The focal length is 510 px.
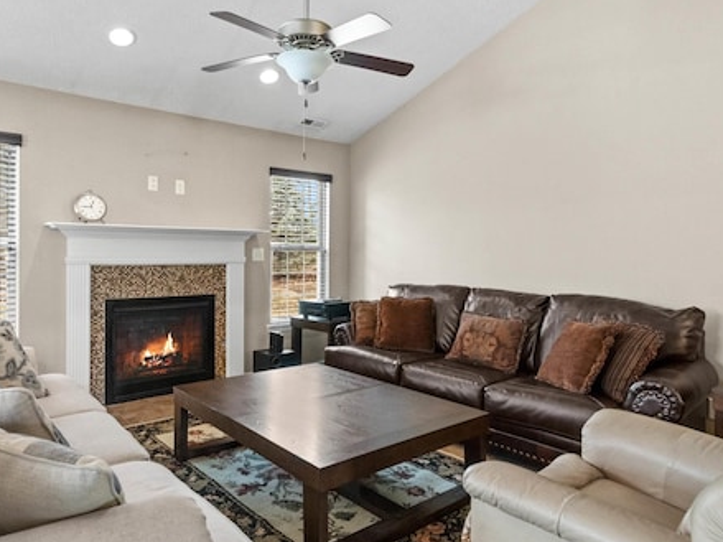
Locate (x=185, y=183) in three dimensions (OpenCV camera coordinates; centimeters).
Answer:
(-159, -79, 444)

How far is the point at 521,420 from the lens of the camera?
9.94ft

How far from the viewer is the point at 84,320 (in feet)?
12.7

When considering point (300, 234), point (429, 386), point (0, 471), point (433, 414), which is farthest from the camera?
point (300, 234)

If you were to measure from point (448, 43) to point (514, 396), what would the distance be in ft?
9.25

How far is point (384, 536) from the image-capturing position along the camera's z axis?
2.20 meters

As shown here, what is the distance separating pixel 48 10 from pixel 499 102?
3.35 m

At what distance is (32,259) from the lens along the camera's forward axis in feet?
12.0

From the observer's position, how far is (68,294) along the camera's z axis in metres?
3.81

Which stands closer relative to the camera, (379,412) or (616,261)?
(379,412)

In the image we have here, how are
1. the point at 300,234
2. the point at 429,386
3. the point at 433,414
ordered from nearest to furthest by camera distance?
the point at 433,414, the point at 429,386, the point at 300,234

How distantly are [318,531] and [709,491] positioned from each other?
1.30m

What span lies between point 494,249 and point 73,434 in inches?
132

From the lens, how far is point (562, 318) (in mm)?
3642

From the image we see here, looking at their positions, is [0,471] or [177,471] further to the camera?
[177,471]

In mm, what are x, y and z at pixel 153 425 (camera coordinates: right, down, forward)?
(-1489, 1104, 3566)

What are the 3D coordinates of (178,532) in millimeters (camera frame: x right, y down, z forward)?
(-401, 570, 1100)

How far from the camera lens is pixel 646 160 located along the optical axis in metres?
3.51

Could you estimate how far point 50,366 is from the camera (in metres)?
3.80

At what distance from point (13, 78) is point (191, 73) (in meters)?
1.27

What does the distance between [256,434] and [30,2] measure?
2847 millimetres

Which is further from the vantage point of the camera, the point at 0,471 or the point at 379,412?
the point at 379,412

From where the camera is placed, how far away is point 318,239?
18.3 feet
